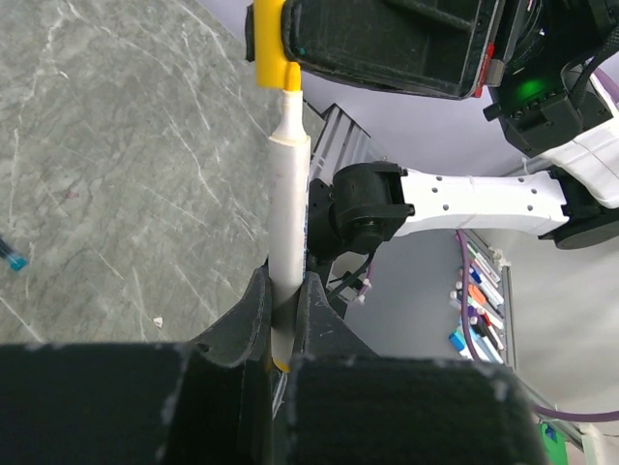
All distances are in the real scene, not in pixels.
The spot at pixel (304, 46) from the spot at pixel (600, 263), distance?
105.1 cm.

Can you tell if the spot at pixel (438, 353) is more than 80 cm away from the camera? Reply YES or NO.
NO.

How far is the spot at pixel (453, 37) from the spot at pixel (380, 276)?
46.1 cm.

How distant is the spot at pixel (367, 36) from the spot at pixel (438, 353)?
56.8 cm.

hey which is further back, the spot at pixel (304, 46) or the spot at pixel (600, 263)
The spot at pixel (600, 263).

